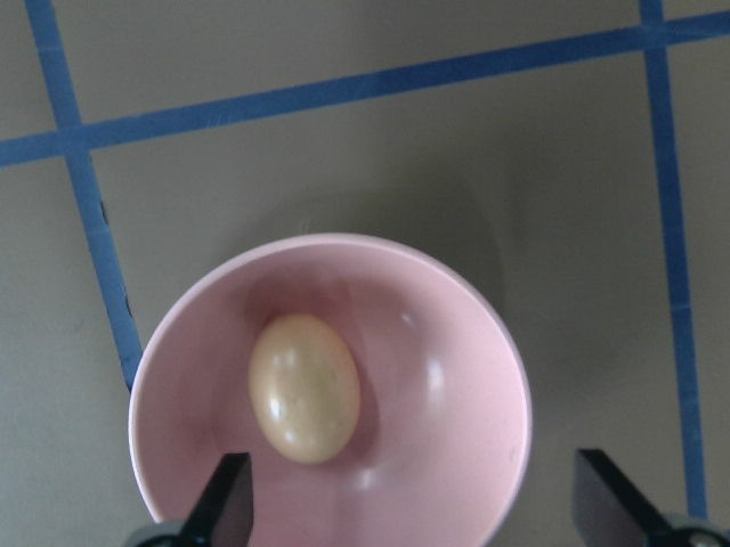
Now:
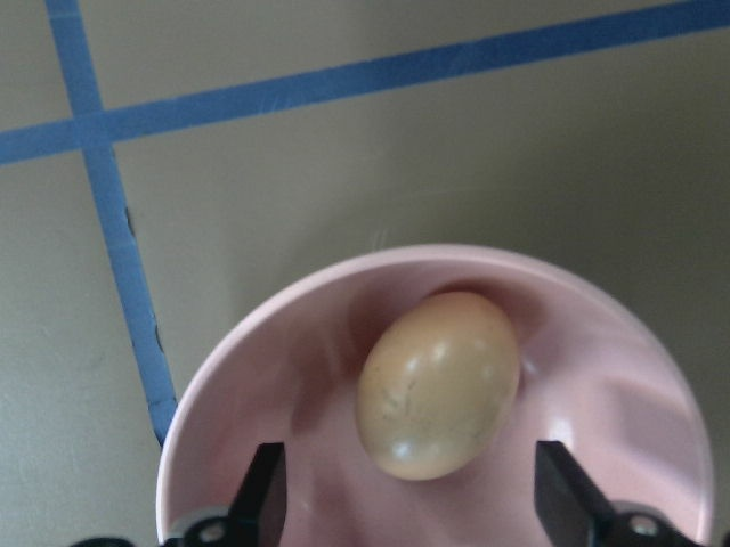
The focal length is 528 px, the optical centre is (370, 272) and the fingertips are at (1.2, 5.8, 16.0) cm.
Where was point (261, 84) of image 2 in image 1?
[208, 105]
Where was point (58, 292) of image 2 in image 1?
[46, 269]
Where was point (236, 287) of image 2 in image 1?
[190, 265]
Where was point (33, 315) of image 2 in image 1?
[24, 288]
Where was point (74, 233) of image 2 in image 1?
[59, 221]
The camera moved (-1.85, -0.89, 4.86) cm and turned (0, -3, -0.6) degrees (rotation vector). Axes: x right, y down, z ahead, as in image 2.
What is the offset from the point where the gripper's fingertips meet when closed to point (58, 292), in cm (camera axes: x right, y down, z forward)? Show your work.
Match in image 1: (46, 269)
Lens distortion: small
Corrected for the turn = (46, 269) rotated by (0, 3, 0.6) degrees = (83, 266)
Disparity in y = 266 - 292 = -26 px
Pixels from centre = 266 - 272 = -6 px
Depth = (focal length × move down - pixels from centre × move ahead) / disparity = (528 × (-0.89) - (-6) × 4.86) / (-26) = (-469.92 - (-29.16)) / (-26) = -440.76 / (-26) = 17.0 cm
Right of the camera = (x - centre x) × depth / focal length = (58 - 370) × 17.0 / 528 = -10.0 cm
Down from the camera = (y - centre y) × depth / focal length = (292 - 272) × 17.0 / 528 = 0.6 cm
Offset = (right, down, depth) - fingertips = (-10.0, 0.6, 17.0) - (1.2, 5.8, 16.0) = (-11.2, -5.2, 1.0) cm
Between the fingers? no
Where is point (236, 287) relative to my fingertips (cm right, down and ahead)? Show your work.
Match in image 1: (190, 265)
Lens distortion: small
Corrected for the turn = (190, 265) rotated by (0, 3, 0.6) degrees = (220, 263)
Disparity in y = 263 - 287 = -24 px
Pixels from centre = 263 - 272 = -9 px
Depth = (focal length × move down - pixels from centre × move ahead) / disparity = (528 × (-0.89) - (-9) × 4.86) / (-24) = (-469.92 - (-43.74)) / (-24) = -426.18 / (-24) = 17.8 cm
Right of the camera = (x - centre x) × depth / focal length = (236 - 370) × 17.8 / 528 = -4.5 cm
Down from the camera = (y - centre y) × depth / focal length = (287 - 272) × 17.8 / 528 = 0.5 cm
Offset = (right, down, depth) - fingertips = (-4.5, 0.5, 17.8) - (1.2, 5.8, 16.0) = (-5.7, -5.3, 1.8) cm
Between the fingers? no
